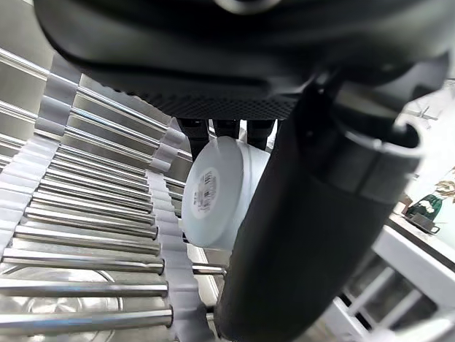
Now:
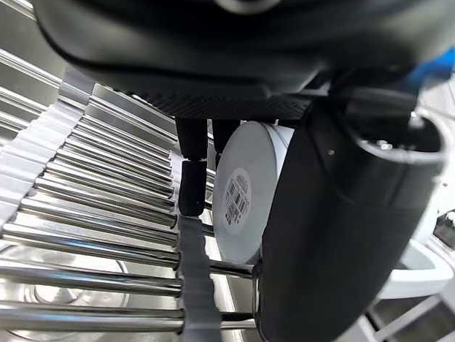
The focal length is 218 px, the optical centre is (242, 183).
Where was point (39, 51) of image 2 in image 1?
[17, 90]
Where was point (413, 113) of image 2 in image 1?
moved
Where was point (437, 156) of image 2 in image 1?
moved
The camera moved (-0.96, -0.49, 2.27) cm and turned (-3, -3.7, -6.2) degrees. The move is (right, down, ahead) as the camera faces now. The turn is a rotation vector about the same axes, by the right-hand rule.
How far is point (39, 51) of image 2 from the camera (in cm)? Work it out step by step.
In image 1: (17, 90)
Lens distortion: too large to triangulate
Depth by eye ≈ 20.1 cm
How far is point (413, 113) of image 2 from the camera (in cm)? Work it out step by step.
In image 1: it moved, so can't triangulate
Depth by eye ≈ 4.9 cm
